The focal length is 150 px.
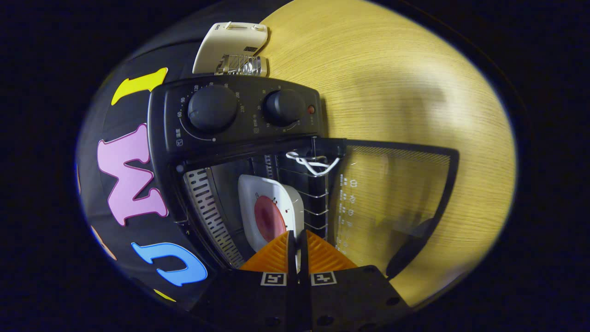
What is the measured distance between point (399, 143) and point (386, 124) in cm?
2.5

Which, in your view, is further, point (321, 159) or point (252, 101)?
point (321, 159)

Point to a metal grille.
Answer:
(244, 65)

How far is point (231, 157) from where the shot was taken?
0.310 feet

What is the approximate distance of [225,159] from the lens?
92mm

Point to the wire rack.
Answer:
[318, 196]

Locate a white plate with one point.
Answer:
[258,193]

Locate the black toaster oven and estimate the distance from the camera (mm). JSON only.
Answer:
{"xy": [239, 115], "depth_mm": 89}

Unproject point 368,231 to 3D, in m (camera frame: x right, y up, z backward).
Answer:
(0.084, -0.088, -0.150)

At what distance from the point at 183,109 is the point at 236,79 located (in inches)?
1.78

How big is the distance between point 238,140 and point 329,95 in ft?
0.384

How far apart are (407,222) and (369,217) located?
5.0cm

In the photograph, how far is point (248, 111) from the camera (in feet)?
0.303

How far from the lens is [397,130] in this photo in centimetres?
11.8

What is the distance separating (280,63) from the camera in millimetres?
171

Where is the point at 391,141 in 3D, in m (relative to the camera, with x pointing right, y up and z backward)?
(0.091, 0.030, -0.124)

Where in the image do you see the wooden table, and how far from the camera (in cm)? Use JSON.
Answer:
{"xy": [392, 83], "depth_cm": 10.6}

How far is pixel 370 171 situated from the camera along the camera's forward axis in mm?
140

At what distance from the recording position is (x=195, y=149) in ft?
0.241

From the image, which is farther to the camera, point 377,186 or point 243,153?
point 377,186

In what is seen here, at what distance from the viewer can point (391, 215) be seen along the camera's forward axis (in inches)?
5.31

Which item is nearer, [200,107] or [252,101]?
[200,107]
